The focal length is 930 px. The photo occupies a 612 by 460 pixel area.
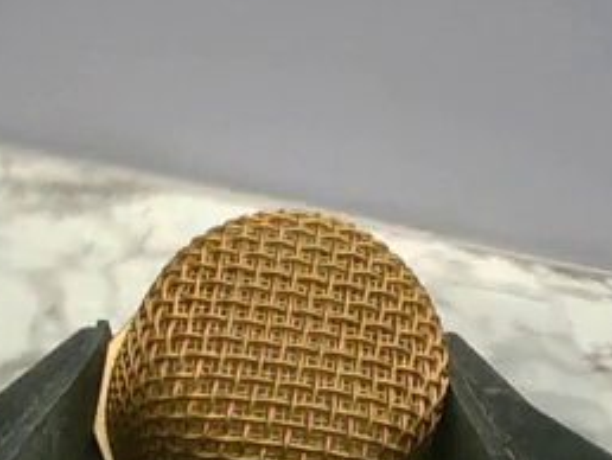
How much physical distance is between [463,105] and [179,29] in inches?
9.49

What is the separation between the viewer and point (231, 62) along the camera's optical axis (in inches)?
29.03

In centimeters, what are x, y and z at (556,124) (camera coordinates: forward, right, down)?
(79.0, 21.3, -9.0)

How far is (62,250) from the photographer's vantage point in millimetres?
730

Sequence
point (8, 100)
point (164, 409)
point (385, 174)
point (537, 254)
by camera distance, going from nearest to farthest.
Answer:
point (164, 409) → point (8, 100) → point (385, 174) → point (537, 254)

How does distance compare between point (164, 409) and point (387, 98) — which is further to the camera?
point (387, 98)

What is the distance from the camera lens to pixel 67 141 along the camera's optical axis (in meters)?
0.79

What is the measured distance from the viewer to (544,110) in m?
0.78

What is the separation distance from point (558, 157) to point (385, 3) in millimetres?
227

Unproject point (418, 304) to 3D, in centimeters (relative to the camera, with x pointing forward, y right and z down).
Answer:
(12.8, 1.5, 1.0)

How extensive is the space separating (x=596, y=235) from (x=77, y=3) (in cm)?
52.0

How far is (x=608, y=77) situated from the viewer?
756mm

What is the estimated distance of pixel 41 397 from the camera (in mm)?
112

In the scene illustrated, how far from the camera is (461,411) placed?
11.3cm

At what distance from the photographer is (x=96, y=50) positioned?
2.379 feet

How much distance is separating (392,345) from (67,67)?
66.0cm

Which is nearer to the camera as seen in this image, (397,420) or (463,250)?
(397,420)

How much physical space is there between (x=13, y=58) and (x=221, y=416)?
67.0cm

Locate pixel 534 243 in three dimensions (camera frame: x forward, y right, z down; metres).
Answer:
(0.896, 0.221, 0.013)

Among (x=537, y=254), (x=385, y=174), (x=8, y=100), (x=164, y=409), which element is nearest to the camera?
(x=164, y=409)

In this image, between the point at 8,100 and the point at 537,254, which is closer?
the point at 8,100

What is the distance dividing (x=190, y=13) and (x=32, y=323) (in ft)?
0.85

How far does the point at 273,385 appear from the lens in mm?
117
